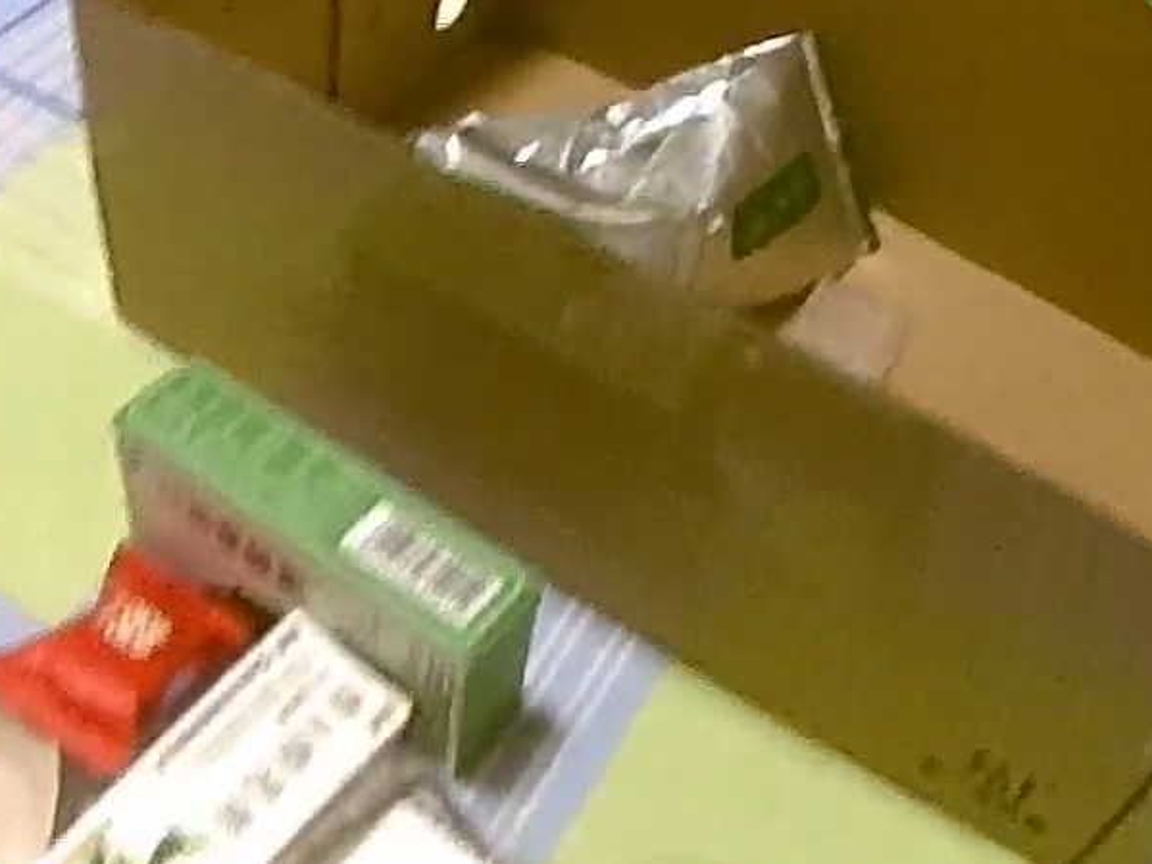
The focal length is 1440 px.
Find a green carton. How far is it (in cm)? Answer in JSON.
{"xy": [250, 501], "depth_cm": 33.5}
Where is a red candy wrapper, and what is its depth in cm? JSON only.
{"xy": [122, 666], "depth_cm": 33.3}
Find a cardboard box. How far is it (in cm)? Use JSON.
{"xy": [997, 570], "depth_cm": 30.4}
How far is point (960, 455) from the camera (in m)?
0.286
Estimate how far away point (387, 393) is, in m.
0.378
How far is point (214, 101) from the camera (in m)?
0.332
